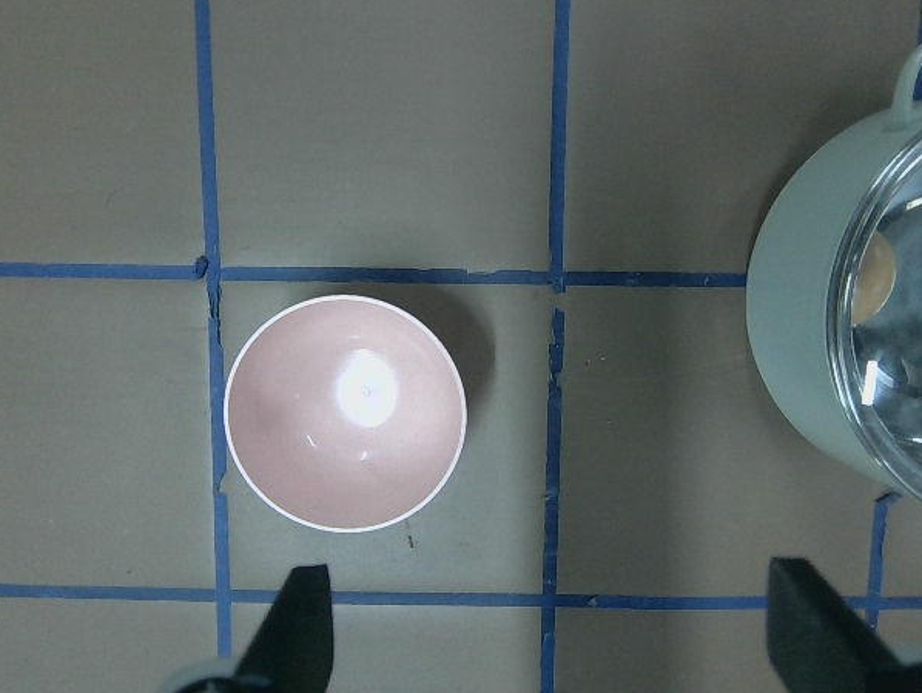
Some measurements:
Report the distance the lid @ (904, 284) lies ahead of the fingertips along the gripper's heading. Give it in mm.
300
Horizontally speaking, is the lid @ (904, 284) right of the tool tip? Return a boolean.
True
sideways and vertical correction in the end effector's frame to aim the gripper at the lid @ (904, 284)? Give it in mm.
right: 253, up: 52
